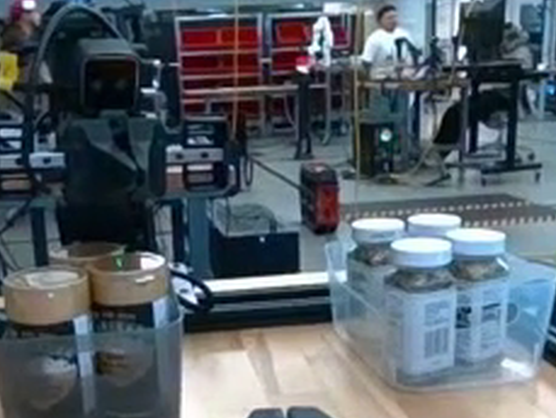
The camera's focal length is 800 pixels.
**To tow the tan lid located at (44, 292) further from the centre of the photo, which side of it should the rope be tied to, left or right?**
left

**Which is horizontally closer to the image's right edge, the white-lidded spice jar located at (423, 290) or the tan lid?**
the white-lidded spice jar

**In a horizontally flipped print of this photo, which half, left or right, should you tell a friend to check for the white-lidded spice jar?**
left

